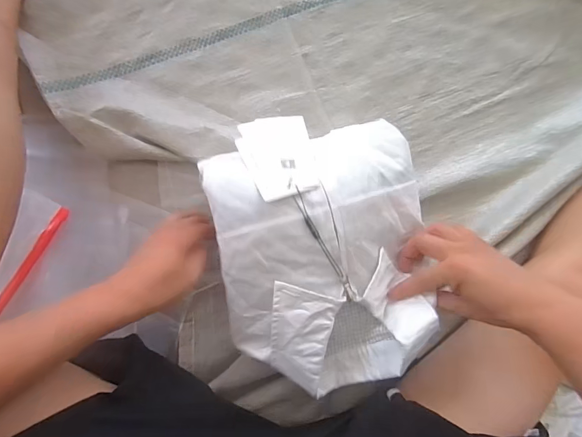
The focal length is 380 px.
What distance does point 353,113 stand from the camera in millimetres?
574

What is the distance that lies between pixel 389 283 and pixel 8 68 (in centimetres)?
52.5

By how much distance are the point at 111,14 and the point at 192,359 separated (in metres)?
0.50

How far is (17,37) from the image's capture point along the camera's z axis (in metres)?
0.48

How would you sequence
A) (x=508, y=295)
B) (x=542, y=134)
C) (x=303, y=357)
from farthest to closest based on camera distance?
(x=542, y=134) → (x=303, y=357) → (x=508, y=295)

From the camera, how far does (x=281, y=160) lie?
1.474ft

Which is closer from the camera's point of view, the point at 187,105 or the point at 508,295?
the point at 508,295

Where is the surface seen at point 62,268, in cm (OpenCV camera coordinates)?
(-31.0, 6.8, 51.6)

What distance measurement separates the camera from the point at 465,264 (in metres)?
0.42

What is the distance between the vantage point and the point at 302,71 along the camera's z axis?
565mm

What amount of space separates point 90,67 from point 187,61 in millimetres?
132

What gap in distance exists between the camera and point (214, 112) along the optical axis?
1.797ft

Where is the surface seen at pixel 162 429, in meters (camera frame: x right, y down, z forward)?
(-0.143, 0.235, 0.422)

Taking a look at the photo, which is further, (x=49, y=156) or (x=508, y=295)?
(x=49, y=156)

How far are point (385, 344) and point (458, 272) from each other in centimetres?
12.8

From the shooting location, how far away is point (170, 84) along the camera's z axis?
54.2 centimetres

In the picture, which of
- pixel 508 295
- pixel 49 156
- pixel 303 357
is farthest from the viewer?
pixel 49 156

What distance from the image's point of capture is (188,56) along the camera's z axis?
0.55 meters

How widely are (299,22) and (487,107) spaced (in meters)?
0.32

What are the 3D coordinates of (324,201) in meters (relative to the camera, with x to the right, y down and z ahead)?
(0.038, -0.019, 0.436)

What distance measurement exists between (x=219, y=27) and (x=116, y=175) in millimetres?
260

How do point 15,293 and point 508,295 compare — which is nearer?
point 508,295

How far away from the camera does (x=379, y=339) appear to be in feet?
1.57
